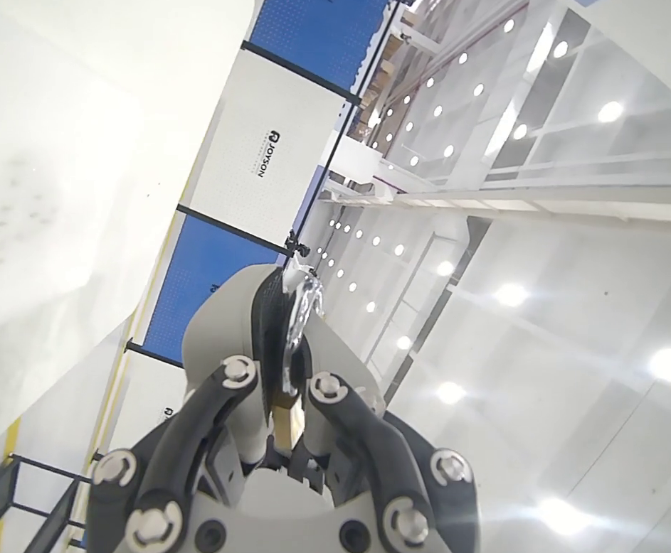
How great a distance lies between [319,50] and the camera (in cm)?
296.1

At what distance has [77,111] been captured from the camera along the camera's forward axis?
225 millimetres

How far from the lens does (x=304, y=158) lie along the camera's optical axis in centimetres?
315.9

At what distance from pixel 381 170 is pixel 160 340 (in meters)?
9.582

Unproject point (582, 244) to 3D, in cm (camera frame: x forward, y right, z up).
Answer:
(830.3, 558.2, 72.2)

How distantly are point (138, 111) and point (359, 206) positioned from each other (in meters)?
13.358

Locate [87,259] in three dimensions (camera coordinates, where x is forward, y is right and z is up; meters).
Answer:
(0.336, -0.268, 0.021)

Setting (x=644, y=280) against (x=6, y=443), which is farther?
(x=644, y=280)

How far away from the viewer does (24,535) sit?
2.187 m

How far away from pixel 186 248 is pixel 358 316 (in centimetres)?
944.9

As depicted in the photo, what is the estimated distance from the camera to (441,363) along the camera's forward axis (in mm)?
9843

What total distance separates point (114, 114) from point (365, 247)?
498.41 inches

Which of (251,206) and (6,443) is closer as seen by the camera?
(6,443)

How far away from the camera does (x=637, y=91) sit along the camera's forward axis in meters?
7.162

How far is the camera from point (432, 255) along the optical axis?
36.166ft

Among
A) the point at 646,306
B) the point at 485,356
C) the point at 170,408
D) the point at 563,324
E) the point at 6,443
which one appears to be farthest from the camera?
the point at 485,356

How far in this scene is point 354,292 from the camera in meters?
12.644

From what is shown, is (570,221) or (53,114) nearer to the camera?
(53,114)

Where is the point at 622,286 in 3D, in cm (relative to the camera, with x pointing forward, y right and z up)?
(741.2, 586.4, -20.0)

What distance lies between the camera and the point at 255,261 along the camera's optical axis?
3.313 metres

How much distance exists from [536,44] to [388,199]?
214.53 inches

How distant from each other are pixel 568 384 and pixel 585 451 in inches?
53.22

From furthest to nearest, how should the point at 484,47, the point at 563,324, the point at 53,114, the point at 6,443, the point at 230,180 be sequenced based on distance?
the point at 484,47 > the point at 563,324 > the point at 230,180 > the point at 6,443 > the point at 53,114
